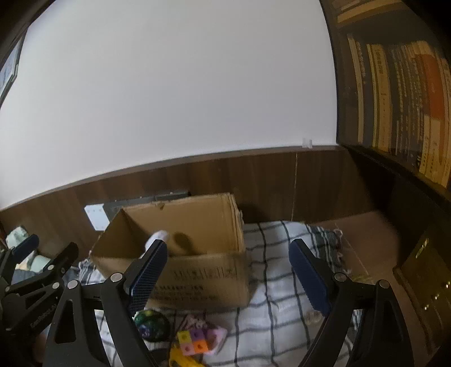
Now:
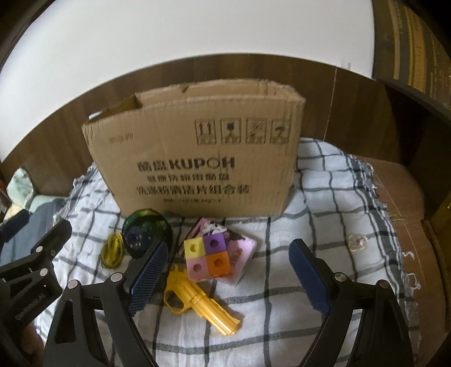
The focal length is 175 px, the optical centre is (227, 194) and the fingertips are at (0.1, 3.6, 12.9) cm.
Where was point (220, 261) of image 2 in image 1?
[201, 346]
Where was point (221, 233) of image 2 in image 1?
[201, 326]
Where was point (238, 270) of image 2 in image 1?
[215, 347]
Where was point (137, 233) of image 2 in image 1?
[146, 328]
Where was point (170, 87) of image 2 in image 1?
[150, 204]
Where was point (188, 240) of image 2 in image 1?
[180, 332]
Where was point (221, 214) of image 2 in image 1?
[202, 306]
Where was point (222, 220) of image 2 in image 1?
[203, 311]
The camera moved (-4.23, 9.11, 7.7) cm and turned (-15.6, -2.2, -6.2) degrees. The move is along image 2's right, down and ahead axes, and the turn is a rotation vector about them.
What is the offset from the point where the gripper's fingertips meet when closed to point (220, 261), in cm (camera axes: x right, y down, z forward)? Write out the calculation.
Same point in image 1: (201, 346)
Lens distortion: too large to triangulate
Depth by eye ≈ 15.0 cm
Right of the camera ≈ -0.6 cm
Down from the camera ≈ 6.1 cm
Offset = (right, down, depth) − fingertips = (-0.6, 6.1, 15.0) − (0.1, 3.6, 12.9) = (-0.7, 2.5, 2.1) cm
Would closing now pinch that exact spot? no
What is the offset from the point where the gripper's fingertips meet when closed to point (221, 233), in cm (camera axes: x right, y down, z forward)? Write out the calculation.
Same point in image 1: (201, 326)
Lens distortion: too large to triangulate
Depth by eye ≈ 16.5 cm
Right of the camera = (x − centre x) × depth / focal length = (221 − 227) × 16.5 / 175 = -0.6 cm
Down from the camera = (y − centre y) × depth / focal length = (233 − 194) × 16.5 / 175 = 3.7 cm
Offset = (right, down, depth) − fingertips = (-0.6, 3.7, 16.5) − (0.1, 3.6, 12.9) = (-0.7, 0.1, 3.6) cm
Would closing now pinch that exact spot? no
